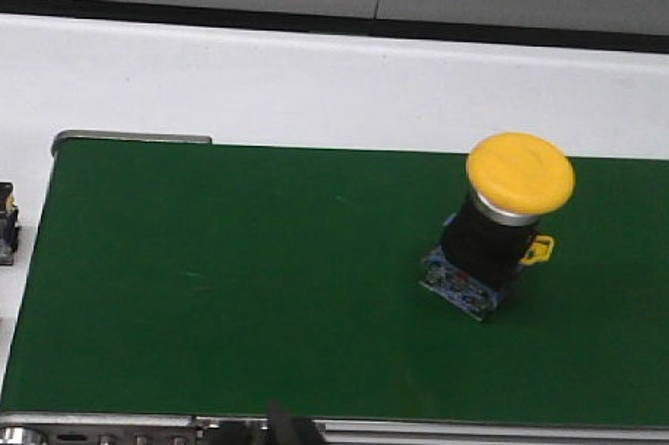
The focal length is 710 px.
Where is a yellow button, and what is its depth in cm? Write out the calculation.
Pixel: (517, 169)
Edges: (468, 173), (573, 173)
Size in pixels = 573 - 468 = 105 px
Actual size ≈ 3.8 cm
Distance from the camera = focal length * actual size / size in pixels = 710 * 3.8 / 105 = 25.7 cm
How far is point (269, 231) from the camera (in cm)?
33.5
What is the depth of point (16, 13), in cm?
52.0
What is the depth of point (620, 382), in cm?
29.8
